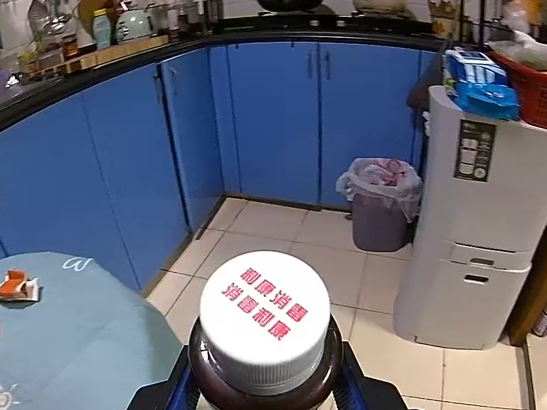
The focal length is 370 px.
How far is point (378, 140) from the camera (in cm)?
133.7
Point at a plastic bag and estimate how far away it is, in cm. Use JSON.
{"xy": [380, 177], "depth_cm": 127.5}
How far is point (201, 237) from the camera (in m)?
1.54
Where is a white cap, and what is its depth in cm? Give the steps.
Pixel: (264, 304)
Edge pixels: (264, 251), (264, 395)
Size in the image = 395 - 251 = 144 px
Real size ≈ 3.4 cm
Distance from the camera = focal length × real size / size in the image = 370 × 3.4 / 144 = 8.7 cm
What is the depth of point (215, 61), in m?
1.35
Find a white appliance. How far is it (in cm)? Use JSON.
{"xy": [493, 175], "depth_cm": 66.3}
